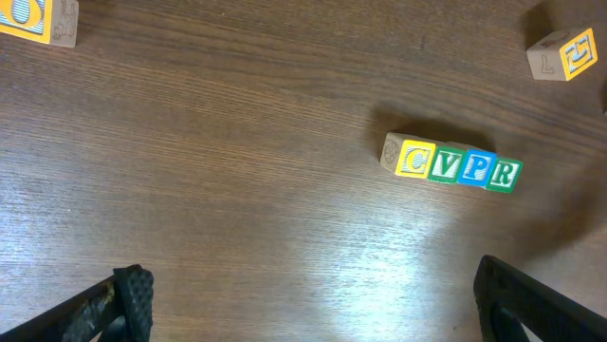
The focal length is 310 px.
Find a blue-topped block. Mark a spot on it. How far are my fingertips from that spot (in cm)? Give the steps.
Where the fingertips would meet: at (300, 280), depth ~ 9.5 cm
Blue-topped block: at (479, 161), depth ~ 26.1 cm
Ahead = object depth - fingertip depth = 26.1 - 9.5 = 16.6 cm
Right of the fingertips ~ 15.0 cm
Down from the fingertips ~ -4.3 cm
Straight-line distance = sqrt(ahead**2 + right**2 + down**2) = sqrt(16.6**2 + 15.0**2 + (-4.3)**2) = 22.8 cm
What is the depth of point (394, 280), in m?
0.325
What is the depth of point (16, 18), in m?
0.170
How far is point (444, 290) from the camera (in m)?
0.344
